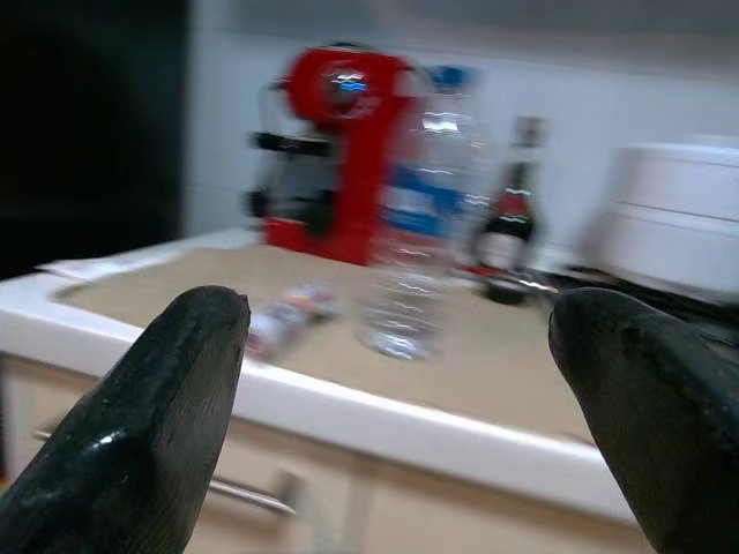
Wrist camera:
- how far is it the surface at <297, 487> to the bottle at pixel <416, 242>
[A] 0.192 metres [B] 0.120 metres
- A
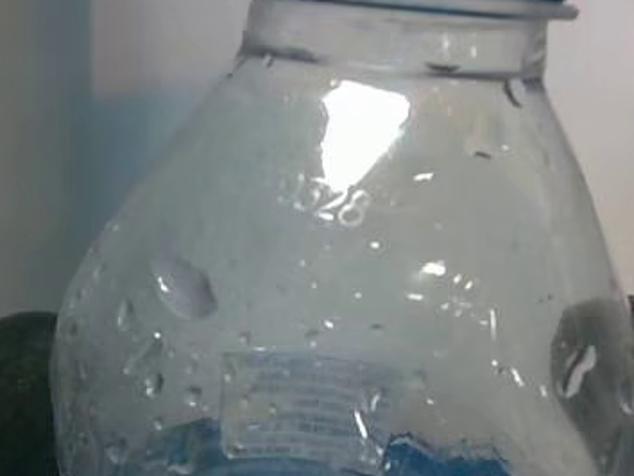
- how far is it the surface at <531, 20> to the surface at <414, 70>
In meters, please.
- 0.011 metres
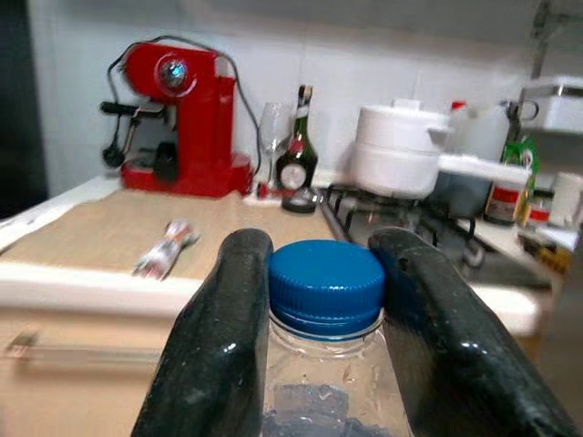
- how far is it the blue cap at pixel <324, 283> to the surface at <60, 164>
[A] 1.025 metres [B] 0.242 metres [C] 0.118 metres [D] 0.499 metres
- A
